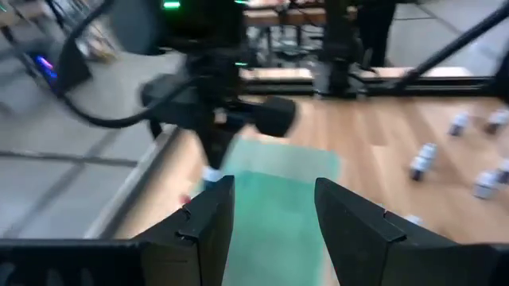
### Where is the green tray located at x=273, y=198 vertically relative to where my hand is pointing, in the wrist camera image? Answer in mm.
down: 172

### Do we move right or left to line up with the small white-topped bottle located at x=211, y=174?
left

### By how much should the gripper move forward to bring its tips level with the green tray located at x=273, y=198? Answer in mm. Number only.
277

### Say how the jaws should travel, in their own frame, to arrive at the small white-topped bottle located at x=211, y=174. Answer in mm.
left: 70, down: 98 and forward: 215

